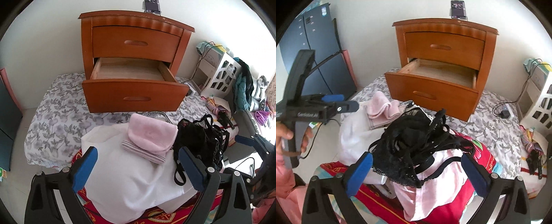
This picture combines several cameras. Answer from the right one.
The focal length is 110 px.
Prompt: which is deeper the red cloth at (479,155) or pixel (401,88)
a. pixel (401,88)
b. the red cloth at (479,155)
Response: a

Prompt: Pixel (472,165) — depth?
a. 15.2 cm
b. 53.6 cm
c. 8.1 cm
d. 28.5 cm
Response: c

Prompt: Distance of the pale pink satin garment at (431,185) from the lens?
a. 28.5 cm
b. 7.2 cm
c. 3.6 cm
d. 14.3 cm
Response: d

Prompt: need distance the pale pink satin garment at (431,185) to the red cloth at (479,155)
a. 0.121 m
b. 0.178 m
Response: b

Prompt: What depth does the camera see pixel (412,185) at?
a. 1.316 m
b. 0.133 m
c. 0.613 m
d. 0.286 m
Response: b

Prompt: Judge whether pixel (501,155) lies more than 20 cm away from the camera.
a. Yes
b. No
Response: a

